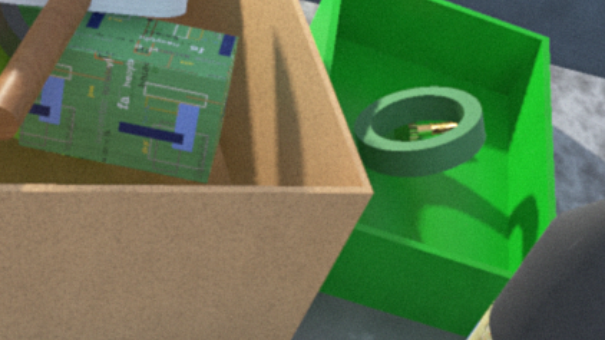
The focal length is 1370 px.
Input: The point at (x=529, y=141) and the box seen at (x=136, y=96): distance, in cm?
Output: About 40.5cm
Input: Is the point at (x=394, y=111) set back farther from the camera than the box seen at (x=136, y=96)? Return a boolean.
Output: True
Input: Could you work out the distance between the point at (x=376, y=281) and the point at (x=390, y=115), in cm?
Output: About 17.6cm
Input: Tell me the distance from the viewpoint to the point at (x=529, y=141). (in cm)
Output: About 114.9cm
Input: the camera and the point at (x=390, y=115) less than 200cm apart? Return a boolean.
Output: True
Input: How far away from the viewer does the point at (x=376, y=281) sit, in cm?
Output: About 100.6cm
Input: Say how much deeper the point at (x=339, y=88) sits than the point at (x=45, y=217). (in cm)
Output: About 39.1cm
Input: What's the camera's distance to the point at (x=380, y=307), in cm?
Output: About 102.6cm
